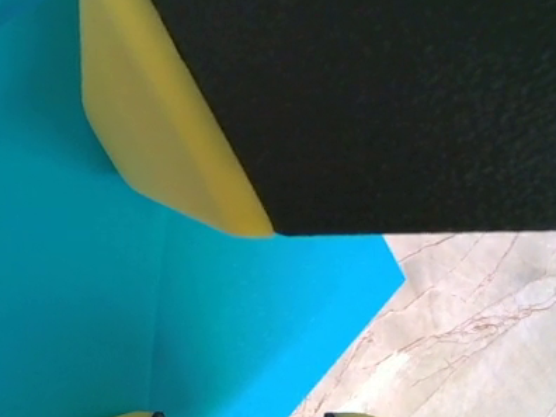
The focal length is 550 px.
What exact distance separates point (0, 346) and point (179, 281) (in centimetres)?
3.1

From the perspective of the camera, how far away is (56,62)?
84 millimetres

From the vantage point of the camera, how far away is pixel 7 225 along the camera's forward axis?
80 millimetres

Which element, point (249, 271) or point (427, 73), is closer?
point (427, 73)

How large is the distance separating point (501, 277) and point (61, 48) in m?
0.132

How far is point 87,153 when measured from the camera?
8.7 cm

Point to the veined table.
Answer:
(528, 357)

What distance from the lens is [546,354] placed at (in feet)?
0.591

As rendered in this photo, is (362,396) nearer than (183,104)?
No

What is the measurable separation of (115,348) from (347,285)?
5.4 centimetres

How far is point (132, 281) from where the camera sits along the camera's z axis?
0.305ft

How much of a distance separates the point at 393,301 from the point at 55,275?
8.1cm

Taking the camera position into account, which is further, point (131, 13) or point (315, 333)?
point (315, 333)

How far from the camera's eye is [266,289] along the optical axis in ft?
0.362

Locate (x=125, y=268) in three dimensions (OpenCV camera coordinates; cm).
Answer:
(-2.6, 1.0, 9.2)

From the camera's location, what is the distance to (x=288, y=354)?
11.4cm

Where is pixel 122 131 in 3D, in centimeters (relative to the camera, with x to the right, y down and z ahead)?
(-2.1, -1.0, 7.2)

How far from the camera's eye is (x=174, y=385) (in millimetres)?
99
